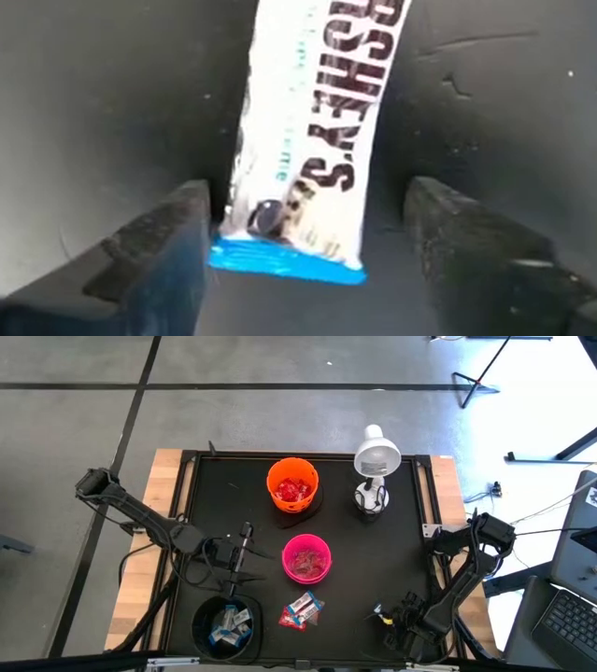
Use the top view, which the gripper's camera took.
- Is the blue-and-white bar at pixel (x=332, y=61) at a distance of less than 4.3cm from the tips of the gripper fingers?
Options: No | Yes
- Yes
